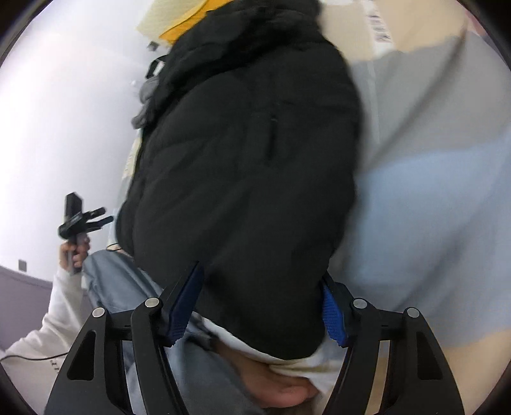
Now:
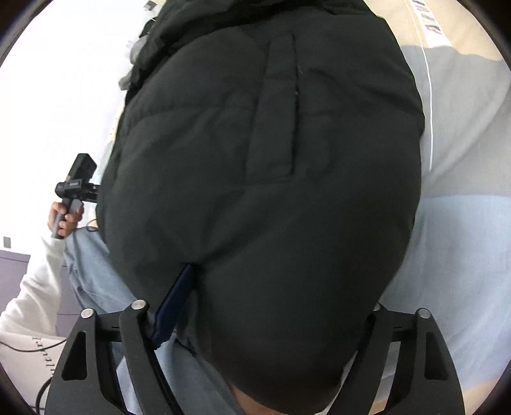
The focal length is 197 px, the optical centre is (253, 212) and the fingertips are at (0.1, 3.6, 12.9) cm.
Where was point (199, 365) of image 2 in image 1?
[211, 360]
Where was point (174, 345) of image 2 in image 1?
[186, 343]
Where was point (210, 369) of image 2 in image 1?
[221, 364]
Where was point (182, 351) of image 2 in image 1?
[195, 349]
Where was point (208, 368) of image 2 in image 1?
[219, 363]
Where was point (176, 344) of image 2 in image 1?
[189, 342]
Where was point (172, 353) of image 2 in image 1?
[184, 351]
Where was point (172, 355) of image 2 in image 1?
[184, 352]
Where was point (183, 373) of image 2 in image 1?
[194, 367]
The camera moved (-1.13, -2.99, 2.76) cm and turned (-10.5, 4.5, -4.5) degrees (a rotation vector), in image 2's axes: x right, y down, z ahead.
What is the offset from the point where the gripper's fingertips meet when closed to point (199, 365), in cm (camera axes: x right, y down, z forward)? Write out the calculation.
Same point in image 1: (211, 360)
Lens distortion: too large to triangulate
Depth ≈ 13.1 cm
Right of the camera ≈ -4.8 cm
Down from the camera ≈ 13.7 cm
From the fingertips = (right, down, depth) - fingertips = (-4.8, 13.7, 13.1) - (0.1, 3.6, 12.9) = (-4.9, 10.1, 0.2) cm
Between the fingers? no
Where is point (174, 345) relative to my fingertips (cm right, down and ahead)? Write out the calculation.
Same point in image 1: (186, 343)
Lens distortion: too large to triangulate
Depth ≈ 15.1 cm
Right of the camera ≈ -8.0 cm
Down from the camera ≈ 13.3 cm
From the fingertips = (right, down, depth) - fingertips = (-8.0, 13.3, 15.1) - (0.1, 3.6, 12.9) = (-8.1, 9.7, 2.2) cm
Between the fingers? no
